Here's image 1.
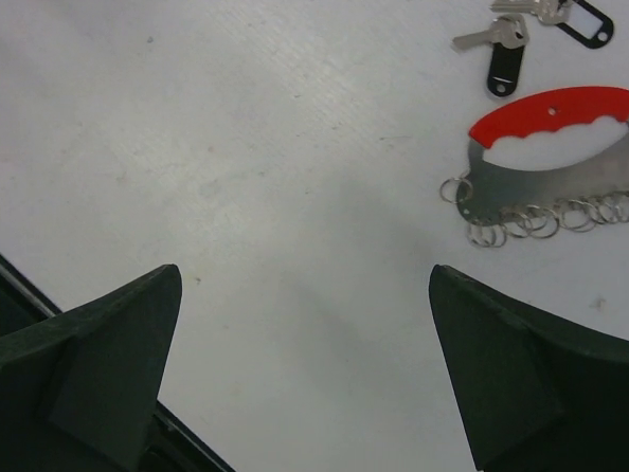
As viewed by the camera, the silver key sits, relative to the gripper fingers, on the right.
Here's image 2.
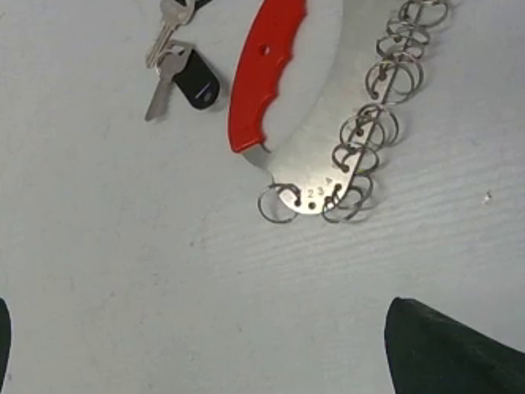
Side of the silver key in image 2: left.
